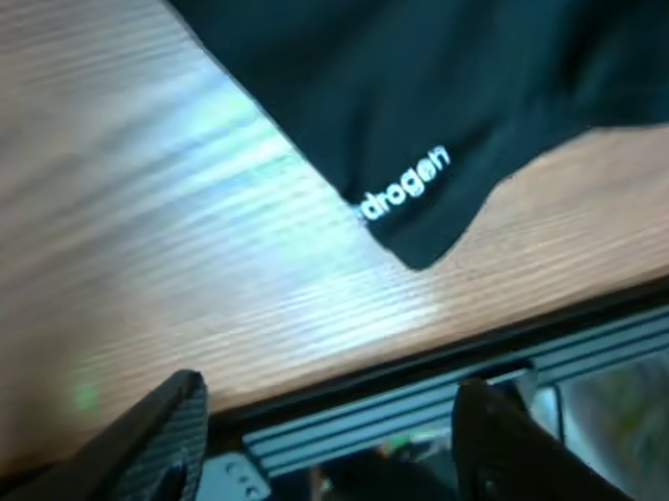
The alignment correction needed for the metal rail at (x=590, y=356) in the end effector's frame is 157 mm to the right and 146 mm down.
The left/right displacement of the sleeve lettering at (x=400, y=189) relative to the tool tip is 27 mm to the right.
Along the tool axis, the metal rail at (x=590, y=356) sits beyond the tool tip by 175 mm.
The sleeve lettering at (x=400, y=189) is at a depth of 204 mm.
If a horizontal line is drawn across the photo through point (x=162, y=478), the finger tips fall above it.
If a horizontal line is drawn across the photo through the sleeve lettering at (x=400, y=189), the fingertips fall below it.
